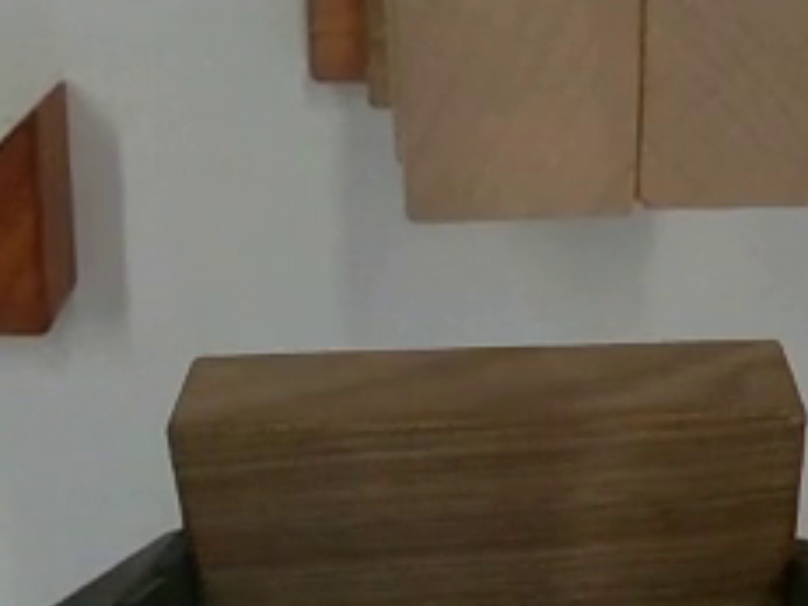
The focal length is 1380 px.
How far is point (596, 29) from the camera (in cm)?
16.9
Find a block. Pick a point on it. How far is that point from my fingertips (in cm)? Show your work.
Where the fingertips would meet: at (496, 566), depth ≈ 14.9 cm
Block: at (592, 499), depth ≈ 13.1 cm
Ahead = object depth - fingertip depth = 13.1 - 14.9 = -1.8 cm
Right of the fingertips ≈ 1.0 cm
Down from the fingertips ≈ -0.9 cm
Distance = sqrt(ahead^2 + right^2 + down^2) = sqrt((-1.8)^2 + 1.0^2 + (-0.9)^2) = 2.2 cm
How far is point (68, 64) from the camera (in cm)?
26.4
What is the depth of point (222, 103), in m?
0.270
